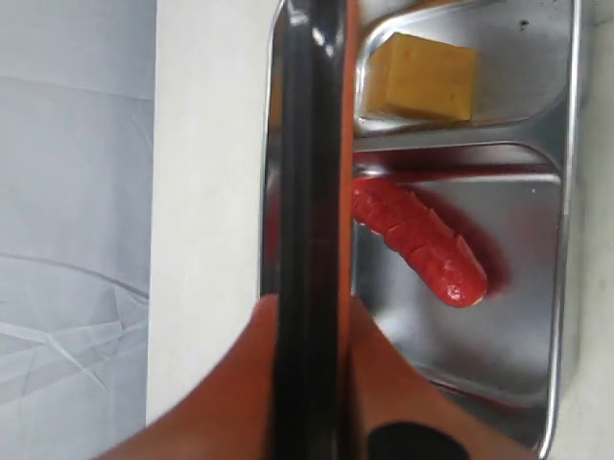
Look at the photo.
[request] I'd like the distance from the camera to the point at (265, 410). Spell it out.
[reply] seven centimetres
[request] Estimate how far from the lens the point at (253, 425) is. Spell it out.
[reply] seven centimetres
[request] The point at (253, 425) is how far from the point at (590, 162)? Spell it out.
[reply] nineteen centimetres
